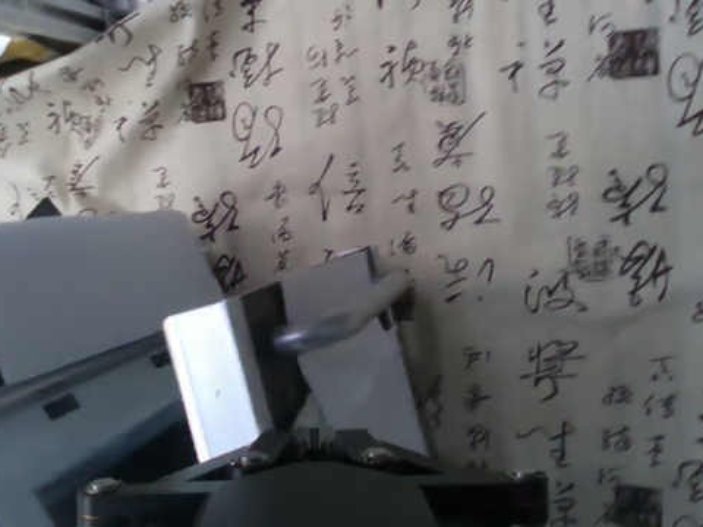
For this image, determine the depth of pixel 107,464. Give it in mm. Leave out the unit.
364
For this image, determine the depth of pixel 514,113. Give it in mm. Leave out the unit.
459
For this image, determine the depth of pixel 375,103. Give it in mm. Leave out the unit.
483
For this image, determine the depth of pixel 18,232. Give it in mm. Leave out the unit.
340
